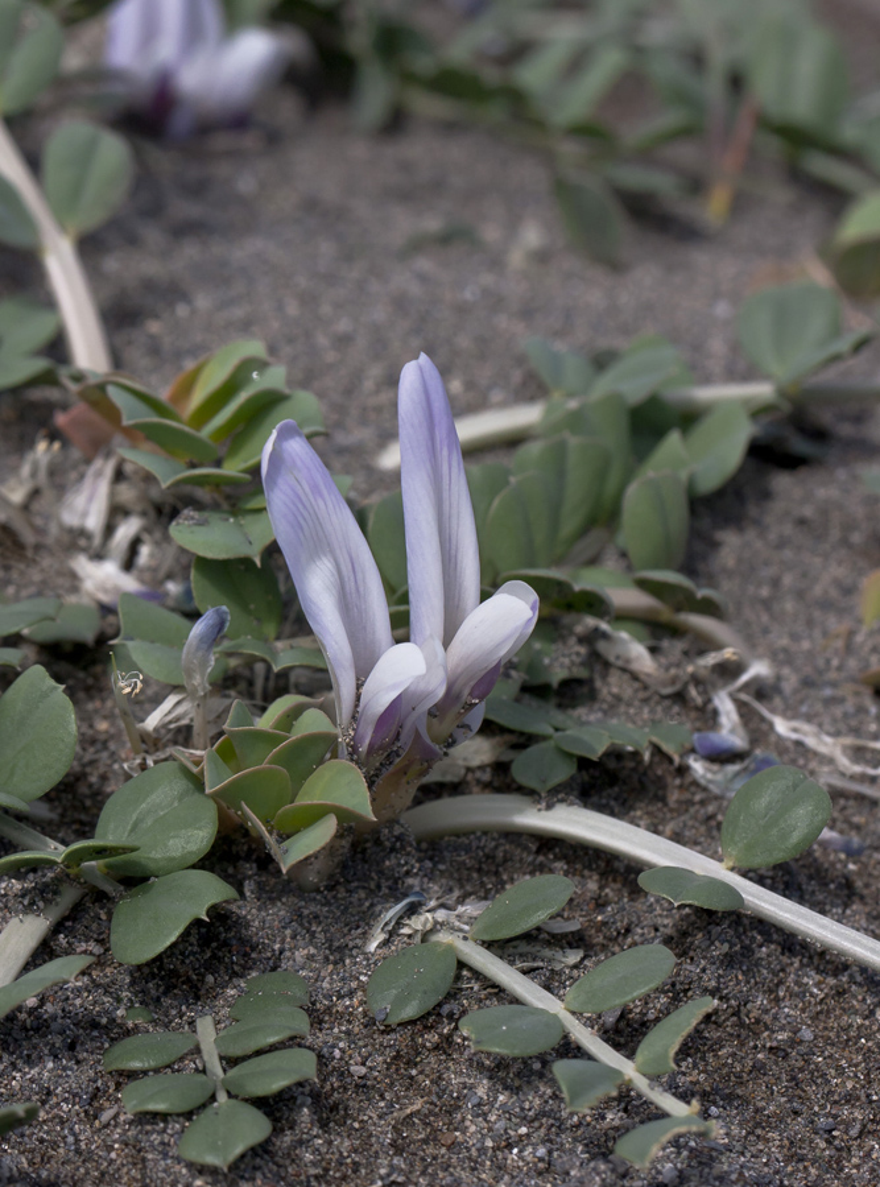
[INFO] estimated depth of the green leaf at (162, 913) (meters): 0.128
[INFO] distance camera to the flower cluster at (441, 588) (meters): 0.127
[INFO] object length the flower cluster at (441, 588) (meters): 0.028
[INFO] direct distance the purple-tinged petal at (326, 561)–the green foliage sprig at (242, 1082) (meters): 0.036
